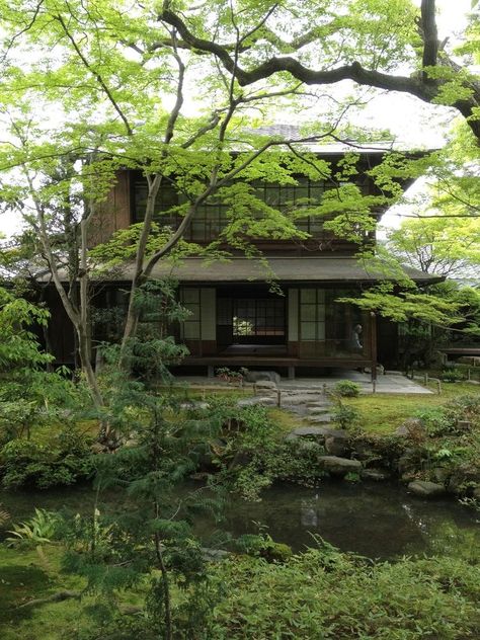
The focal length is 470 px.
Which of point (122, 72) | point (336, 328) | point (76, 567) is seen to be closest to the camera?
point (76, 567)

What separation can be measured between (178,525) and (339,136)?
688 cm

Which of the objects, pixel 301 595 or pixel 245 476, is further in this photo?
pixel 245 476

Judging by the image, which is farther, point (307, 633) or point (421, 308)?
point (421, 308)

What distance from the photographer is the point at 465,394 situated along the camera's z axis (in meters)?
12.0

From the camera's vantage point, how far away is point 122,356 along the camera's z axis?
2639 millimetres

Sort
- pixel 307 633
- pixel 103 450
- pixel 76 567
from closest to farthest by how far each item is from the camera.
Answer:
pixel 76 567 → pixel 307 633 → pixel 103 450

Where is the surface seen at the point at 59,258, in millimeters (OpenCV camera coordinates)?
(-4375, -1483, 11492)

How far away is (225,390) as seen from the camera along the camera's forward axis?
41.1ft

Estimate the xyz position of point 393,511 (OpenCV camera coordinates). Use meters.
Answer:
(2.37, 2.97, 7.35)

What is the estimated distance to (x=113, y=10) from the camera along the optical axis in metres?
6.17

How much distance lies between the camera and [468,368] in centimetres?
1645

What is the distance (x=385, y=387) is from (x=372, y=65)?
30.8ft

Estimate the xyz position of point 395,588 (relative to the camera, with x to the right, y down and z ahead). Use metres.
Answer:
(1.33, 2.30, 4.06)

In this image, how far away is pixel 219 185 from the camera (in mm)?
7293

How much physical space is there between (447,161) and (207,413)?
4.91m

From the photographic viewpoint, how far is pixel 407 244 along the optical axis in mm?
11805

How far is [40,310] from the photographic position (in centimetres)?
493

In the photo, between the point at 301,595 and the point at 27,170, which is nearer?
the point at 301,595

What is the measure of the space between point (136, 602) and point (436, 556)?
377 cm

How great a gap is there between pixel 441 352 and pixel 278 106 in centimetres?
1215

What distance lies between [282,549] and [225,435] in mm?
3813

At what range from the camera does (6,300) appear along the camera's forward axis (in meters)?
4.61
